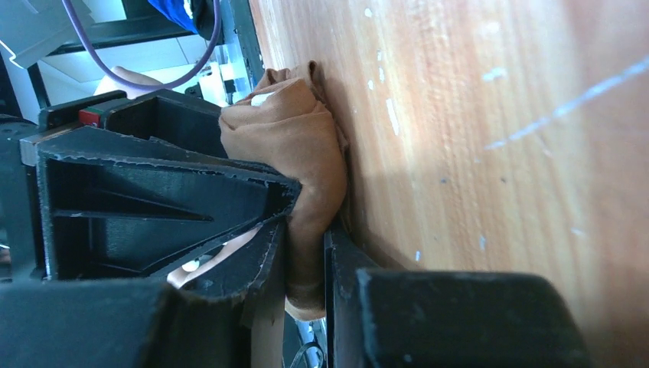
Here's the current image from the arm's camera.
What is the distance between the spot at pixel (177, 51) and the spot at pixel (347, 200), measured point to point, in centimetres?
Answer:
~432.2 centimetres
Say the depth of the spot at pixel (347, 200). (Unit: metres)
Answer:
~0.138 metres
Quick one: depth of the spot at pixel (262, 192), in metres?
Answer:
~0.118 metres
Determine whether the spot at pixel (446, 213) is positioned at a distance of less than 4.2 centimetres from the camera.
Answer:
no
